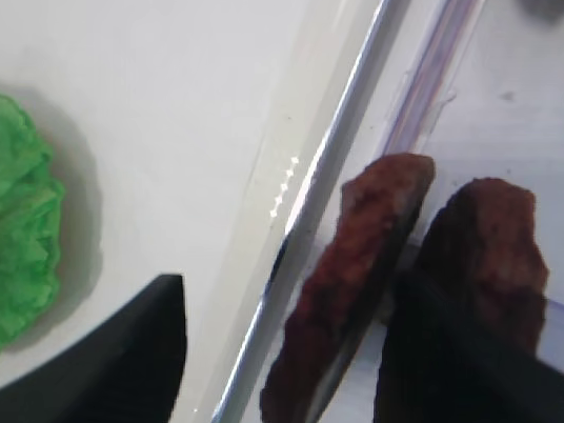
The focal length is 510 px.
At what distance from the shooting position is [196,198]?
8.31 inches

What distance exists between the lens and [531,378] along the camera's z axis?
0.075 meters

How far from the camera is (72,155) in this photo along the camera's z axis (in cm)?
21.7

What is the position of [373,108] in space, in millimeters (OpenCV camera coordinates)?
(36, -40, 200)

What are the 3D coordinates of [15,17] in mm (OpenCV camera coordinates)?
(-111, -81, 216)

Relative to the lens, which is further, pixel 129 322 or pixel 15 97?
pixel 15 97

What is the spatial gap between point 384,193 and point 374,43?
0.307 ft

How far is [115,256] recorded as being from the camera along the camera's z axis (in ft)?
0.713

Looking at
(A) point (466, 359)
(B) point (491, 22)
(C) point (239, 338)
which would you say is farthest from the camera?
(C) point (239, 338)

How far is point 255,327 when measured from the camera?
0.208 meters

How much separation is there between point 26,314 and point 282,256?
10.0 cm

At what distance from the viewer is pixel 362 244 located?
0.392 feet

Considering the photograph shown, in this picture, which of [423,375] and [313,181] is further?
[313,181]

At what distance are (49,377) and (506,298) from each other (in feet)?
0.290

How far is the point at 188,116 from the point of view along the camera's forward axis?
0.209 m

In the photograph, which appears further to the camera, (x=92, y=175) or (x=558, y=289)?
(x=92, y=175)

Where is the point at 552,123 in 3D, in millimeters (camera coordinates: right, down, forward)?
(101, -33, 191)

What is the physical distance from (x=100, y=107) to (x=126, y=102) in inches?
0.45

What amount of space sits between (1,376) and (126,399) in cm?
17.8

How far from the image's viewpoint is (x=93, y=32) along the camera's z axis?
0.212 metres

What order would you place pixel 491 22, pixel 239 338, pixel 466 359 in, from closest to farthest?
pixel 466 359 < pixel 491 22 < pixel 239 338

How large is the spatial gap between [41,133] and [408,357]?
0.588 ft

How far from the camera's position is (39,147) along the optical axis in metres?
0.193
